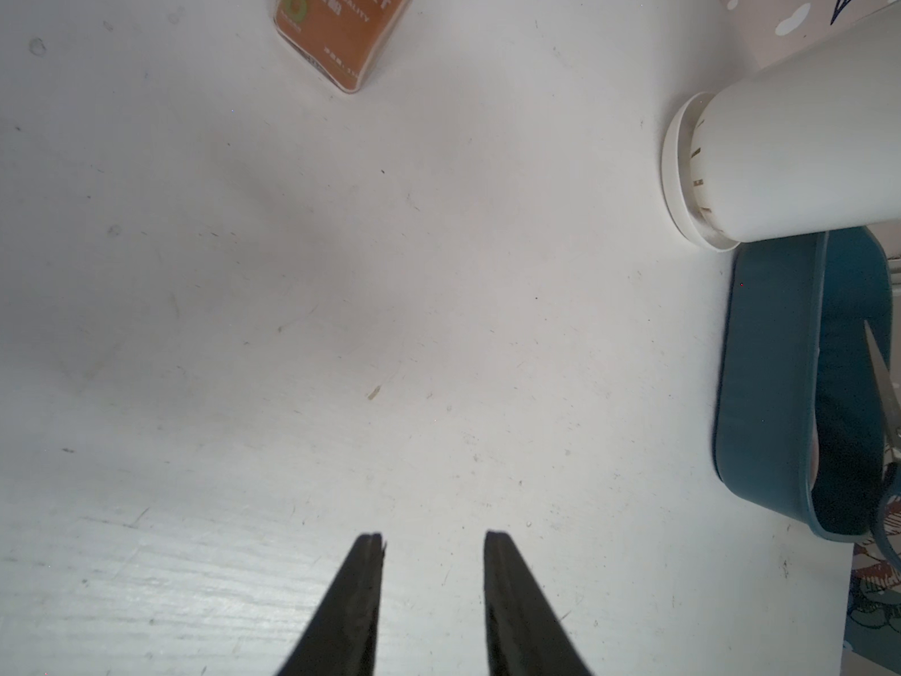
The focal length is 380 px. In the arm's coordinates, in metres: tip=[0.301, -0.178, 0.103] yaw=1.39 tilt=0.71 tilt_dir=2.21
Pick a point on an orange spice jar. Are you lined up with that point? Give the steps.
Orange spice jar: pixel (337, 30)
Spot straight below the gripper: (333, 454)
Gap right in the picture ≈ -0.008 m
Gap up in the picture ≈ 0.161 m
Picture right, in the arm's axes = (cos(yaw), sin(yaw)) = (cos(1.39), sin(1.39)) = (0.180, 0.984)
Picture up, in the arm's axes = (-sin(yaw), cos(yaw)) = (-0.984, 0.180)
Move = gap right × picture right + gap up × picture up = -0.008 × (0.180, 0.984) + 0.161 × (-0.984, 0.180) = (-0.160, 0.021) m
Goal = tip + move = (0.301, -0.178) + (-0.160, 0.021) = (0.141, -0.157) m
Length of the move = √((-0.160)² + 0.021²) = 0.161 m
Lined up (within 0.02 m)? 0.161 ≥ 0.02, so no
